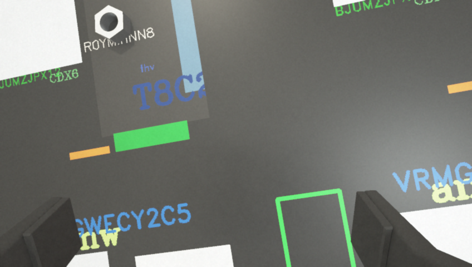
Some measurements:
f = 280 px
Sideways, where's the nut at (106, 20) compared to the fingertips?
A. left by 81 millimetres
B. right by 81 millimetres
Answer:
A
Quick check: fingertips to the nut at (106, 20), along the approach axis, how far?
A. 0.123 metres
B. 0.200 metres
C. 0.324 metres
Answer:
A
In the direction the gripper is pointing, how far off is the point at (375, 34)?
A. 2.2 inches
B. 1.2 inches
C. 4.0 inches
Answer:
C
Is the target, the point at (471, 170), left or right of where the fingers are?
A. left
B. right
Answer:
B
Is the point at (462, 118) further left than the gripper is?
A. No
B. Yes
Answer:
A
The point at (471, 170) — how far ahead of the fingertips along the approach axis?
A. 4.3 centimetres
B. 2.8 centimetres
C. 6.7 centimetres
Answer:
C
